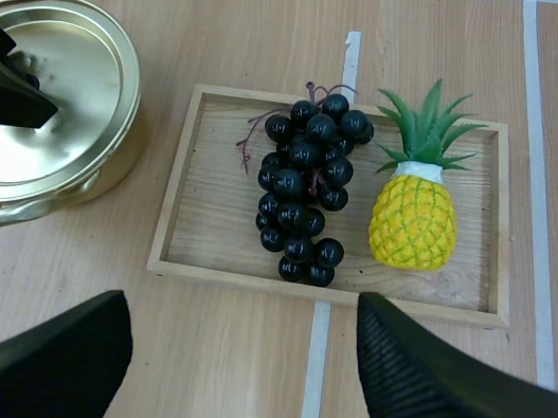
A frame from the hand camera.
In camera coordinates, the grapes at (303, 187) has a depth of 28.6 centimetres.
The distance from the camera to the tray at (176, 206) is 33.0 centimetres.
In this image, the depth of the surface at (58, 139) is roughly 28.8 centimetres.
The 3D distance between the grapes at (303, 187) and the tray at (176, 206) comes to 10.9 centimetres.
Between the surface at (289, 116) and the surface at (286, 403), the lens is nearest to the surface at (286, 403).
